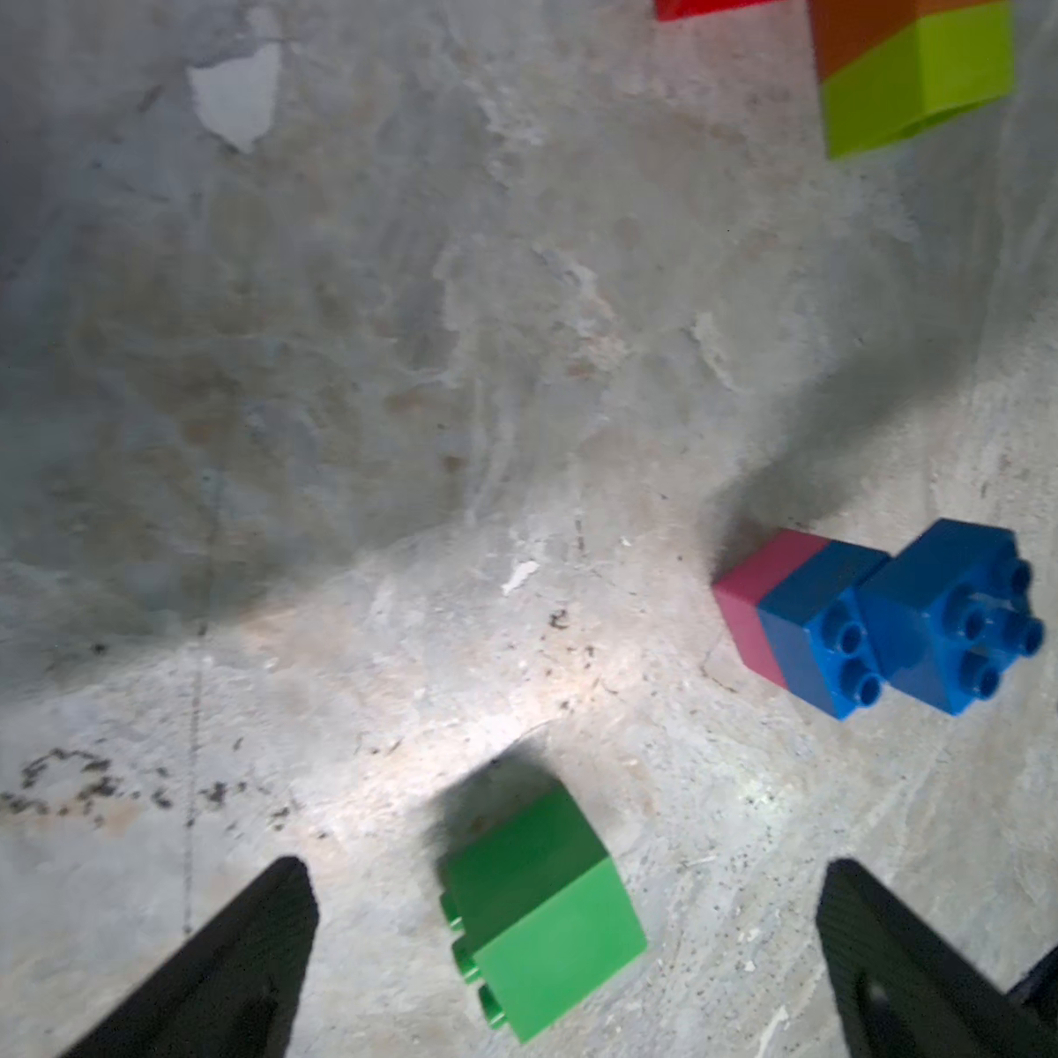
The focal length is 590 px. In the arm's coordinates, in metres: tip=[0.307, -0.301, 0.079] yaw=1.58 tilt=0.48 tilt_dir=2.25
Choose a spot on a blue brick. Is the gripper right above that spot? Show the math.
Blue brick: pixel (808, 611)
Where the gripper would land: (468, 696)
Offset right in the image ≈ 0.080 m
Offset up in the image ≈ 0.021 m
Image right, in the arm's axes = (cos(yaw), sin(yaw)) = (cos(1.58), sin(1.58)) = (-0.009, 1.000)
Image up, in the arm's axes = (-sin(yaw), cos(yaw)) = (-1.000, -0.009)
Move = offset right × image right + offset up × image up = 0.080 × (-0.009, 1.000) + 0.021 × (-1.000, -0.009) = (-0.022, 0.080) m
New position = tip + move = (0.307, -0.301) + (-0.022, 0.080) = (0.285, -0.221) m
Distance to move = √((-0.022)² + 0.080²) = 0.083 m
Lined up (within 0.02 m)? 0.083 ≥ 0.02, so no
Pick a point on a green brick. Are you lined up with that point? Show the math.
Green brick: pixel (538, 909)
Where the gripper would land: (468, 696)
Offset right in the image ≈ 0.008 m
Offset up in the image ≈ -0.040 m
Image right, in the arm's axes = (cos(yaw), sin(yaw)) = (cos(1.58), sin(1.58)) = (-0.009, 1.000)
Image up, in the arm's axes = (-sin(yaw), cos(yaw)) = (-1.000, -0.009)
Move = offset right × image right + offset up × image up = 0.008 × (-0.009, 1.000) + (-0.040) × (-1.000, -0.009) = (0.040, 0.008) m
New position = tip + move = (0.307, -0.301) + (0.040, 0.008) = (0.347, -0.293) m
Distance to move = √(0.040² + 0.008²) = 0.041 m
Lined up (within 0.02 m)? 0.041 ≥ 0.02, so no
